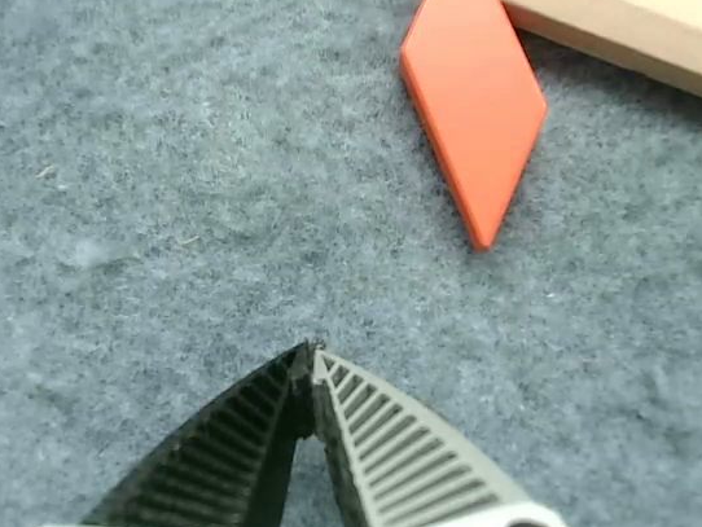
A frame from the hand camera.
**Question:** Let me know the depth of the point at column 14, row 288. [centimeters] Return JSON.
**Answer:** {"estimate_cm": 14.0}

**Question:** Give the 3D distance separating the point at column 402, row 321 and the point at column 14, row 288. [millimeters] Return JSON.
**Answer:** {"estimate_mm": 93}

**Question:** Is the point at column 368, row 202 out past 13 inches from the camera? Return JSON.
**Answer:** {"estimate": false}

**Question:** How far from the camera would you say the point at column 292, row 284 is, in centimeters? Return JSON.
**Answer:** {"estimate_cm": 13.5}

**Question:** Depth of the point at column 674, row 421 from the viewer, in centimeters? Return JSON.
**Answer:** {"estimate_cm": 12.6}

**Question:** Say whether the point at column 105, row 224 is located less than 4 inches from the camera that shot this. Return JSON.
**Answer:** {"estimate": false}

